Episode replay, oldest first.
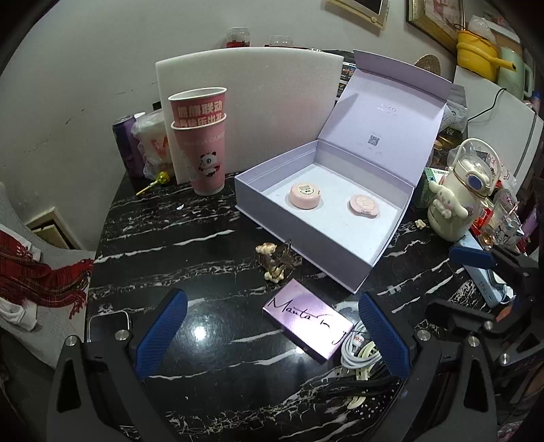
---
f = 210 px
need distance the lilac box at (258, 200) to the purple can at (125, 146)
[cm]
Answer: 32.5 centimeters
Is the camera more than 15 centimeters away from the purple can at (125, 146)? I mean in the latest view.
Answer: yes
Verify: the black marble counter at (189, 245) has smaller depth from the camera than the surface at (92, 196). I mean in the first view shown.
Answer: yes
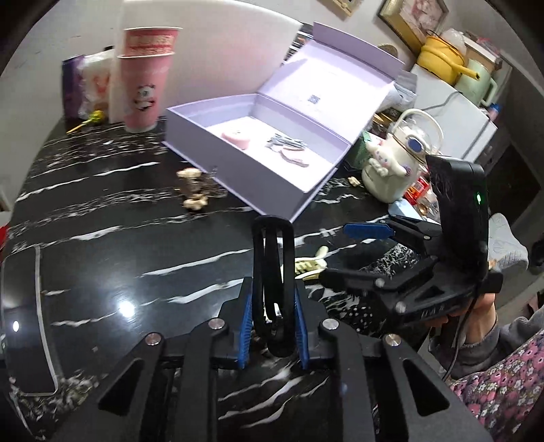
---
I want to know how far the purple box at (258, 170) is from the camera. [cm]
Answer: 21.0 centimeters
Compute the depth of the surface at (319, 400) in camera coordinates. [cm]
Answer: 13.4 centimeters
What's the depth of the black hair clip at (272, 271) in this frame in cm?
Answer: 9.7 centimeters
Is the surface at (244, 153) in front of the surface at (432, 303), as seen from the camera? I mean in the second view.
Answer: no
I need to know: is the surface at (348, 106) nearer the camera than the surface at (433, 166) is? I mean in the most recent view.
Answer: no
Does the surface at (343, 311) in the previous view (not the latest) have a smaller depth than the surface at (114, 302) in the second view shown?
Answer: no
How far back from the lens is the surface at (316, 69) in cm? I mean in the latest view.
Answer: 34.3 centimeters
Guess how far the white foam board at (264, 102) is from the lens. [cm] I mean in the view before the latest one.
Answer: 32.3 centimeters
